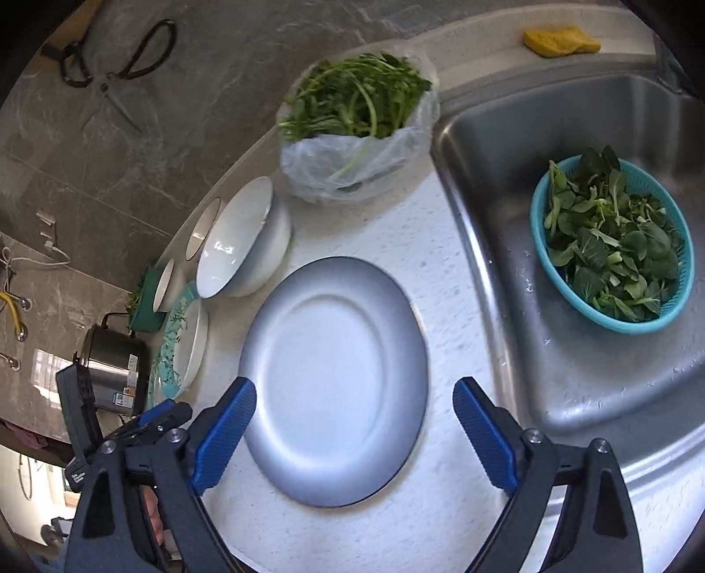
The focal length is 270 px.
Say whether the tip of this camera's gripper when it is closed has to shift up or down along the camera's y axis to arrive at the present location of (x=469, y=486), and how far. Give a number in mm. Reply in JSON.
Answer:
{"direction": "down", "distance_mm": 72}

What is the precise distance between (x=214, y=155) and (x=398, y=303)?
412 millimetres

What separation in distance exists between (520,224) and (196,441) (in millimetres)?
444

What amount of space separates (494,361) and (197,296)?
443 millimetres

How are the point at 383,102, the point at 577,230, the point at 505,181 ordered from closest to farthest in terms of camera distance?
the point at 383,102, the point at 577,230, the point at 505,181

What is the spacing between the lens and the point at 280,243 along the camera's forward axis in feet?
0.87

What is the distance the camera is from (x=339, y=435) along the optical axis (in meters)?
0.19

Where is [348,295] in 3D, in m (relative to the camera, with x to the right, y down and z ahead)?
(-0.005, -0.008, 0.220)

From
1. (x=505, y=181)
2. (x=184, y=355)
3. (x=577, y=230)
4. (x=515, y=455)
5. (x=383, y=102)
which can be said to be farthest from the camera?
(x=184, y=355)

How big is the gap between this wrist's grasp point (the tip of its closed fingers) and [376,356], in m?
0.06

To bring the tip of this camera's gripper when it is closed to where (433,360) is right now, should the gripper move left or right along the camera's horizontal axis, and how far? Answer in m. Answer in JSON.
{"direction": "right", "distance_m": 0.049}

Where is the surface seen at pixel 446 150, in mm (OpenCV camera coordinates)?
(104, -174, 255)

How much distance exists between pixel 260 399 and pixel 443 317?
0.658ft

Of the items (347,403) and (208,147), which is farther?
(208,147)

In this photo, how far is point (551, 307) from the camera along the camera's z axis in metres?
0.29

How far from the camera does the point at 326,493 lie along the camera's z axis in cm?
17.0

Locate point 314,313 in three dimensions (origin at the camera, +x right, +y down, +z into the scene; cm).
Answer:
(-3.6, 0.7, 23.9)

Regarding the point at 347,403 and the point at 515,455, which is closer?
the point at 515,455

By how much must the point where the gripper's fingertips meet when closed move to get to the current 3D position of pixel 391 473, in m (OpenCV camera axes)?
(0.022, 0.070, 0.016)

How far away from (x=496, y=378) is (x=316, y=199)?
0.21m

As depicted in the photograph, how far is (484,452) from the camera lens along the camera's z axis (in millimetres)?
76

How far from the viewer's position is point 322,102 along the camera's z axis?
200mm

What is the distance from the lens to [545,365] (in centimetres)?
27.5

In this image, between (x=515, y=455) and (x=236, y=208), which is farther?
(x=236, y=208)

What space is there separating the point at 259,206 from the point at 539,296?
0.39 meters

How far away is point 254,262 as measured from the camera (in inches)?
9.51

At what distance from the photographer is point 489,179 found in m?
0.31
